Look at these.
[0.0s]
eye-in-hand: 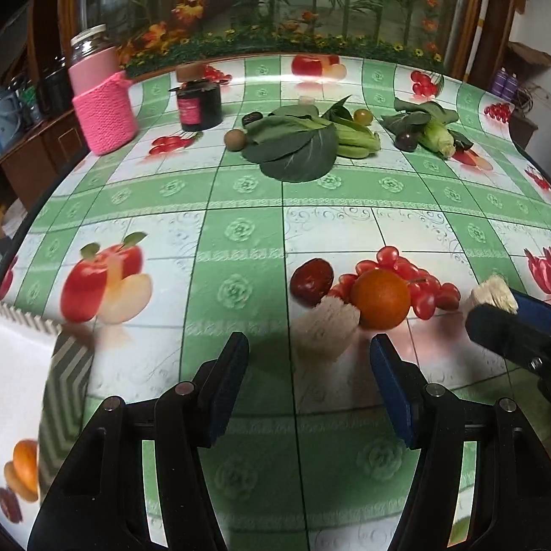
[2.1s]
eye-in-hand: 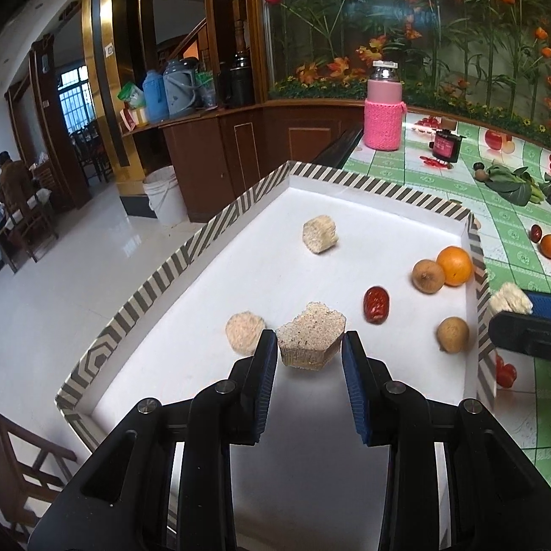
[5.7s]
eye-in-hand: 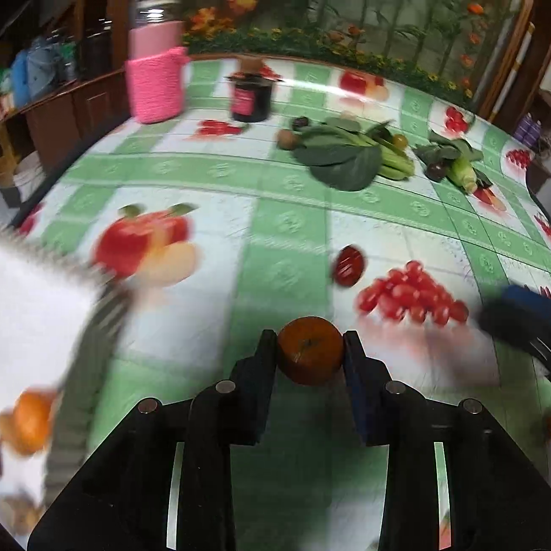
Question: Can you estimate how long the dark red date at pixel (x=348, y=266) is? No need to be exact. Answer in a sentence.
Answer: Based on the photo, the length of the dark red date at pixel (x=348, y=266) is estimated at 3 centimeters.

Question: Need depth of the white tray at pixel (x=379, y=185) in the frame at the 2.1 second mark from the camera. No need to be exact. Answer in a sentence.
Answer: The z-distance from the camera to the white tray at pixel (x=379, y=185) in the frame at the 2.1 second mark is 27 centimeters.

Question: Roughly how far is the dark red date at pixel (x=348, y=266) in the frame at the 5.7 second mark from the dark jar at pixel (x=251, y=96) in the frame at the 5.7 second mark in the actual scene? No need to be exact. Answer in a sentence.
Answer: A string stretched from the dark red date at pixel (x=348, y=266) in the frame at the 5.7 second mark to the dark jar at pixel (x=251, y=96) in the frame at the 5.7 second mark would measure 26 centimeters.

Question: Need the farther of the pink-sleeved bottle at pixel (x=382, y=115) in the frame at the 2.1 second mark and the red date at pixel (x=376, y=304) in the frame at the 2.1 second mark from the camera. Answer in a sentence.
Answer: Of the pink-sleeved bottle at pixel (x=382, y=115) in the frame at the 2.1 second mark and the red date at pixel (x=376, y=304) in the frame at the 2.1 second mark, the one farther from the camera is the pink-sleeved bottle.

